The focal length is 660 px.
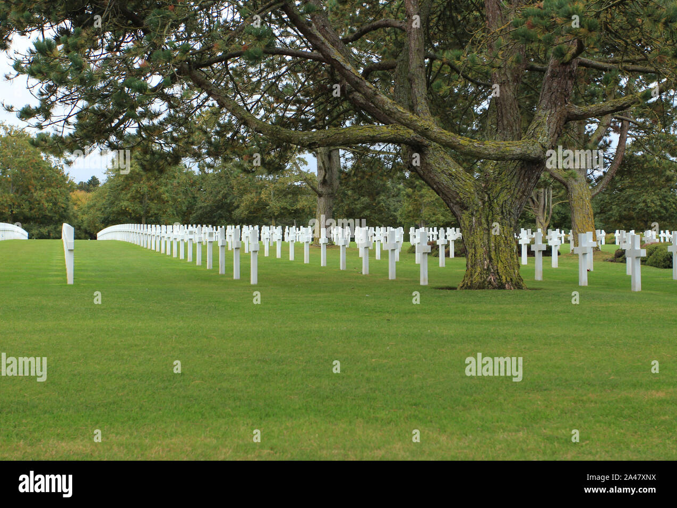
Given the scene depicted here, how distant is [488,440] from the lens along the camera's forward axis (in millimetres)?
4443

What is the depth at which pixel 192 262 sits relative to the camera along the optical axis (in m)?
24.4

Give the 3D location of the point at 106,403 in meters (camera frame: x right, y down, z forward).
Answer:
(-1.88, 1.21, 5.32)

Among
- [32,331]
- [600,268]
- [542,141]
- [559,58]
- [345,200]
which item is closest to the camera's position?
[32,331]

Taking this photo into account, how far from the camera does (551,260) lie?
27.3 m

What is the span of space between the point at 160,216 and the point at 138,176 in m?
18.3

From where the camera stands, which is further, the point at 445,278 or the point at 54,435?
the point at 445,278

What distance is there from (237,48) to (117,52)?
253 centimetres

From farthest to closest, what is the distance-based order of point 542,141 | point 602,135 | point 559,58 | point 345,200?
1. point 345,200
2. point 602,135
3. point 542,141
4. point 559,58

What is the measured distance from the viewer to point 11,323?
29.5 ft

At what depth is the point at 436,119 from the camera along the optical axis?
17.6 meters

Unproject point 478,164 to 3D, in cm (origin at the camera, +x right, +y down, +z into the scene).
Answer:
(502, -322, 2357)

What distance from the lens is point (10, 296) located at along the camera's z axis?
11965 mm

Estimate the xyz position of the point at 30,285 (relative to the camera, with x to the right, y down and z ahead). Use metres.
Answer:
(-6.66, 0.68, 14.14)

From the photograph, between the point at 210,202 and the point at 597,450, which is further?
the point at 210,202

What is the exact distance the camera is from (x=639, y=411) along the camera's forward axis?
5.15 metres

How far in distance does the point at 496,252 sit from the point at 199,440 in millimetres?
10979

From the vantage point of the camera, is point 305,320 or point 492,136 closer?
point 305,320

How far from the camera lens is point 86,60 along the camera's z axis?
12.0m

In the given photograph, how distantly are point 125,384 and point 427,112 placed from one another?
36.1 feet

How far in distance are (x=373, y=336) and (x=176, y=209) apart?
72006mm

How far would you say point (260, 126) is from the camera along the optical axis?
1403 cm
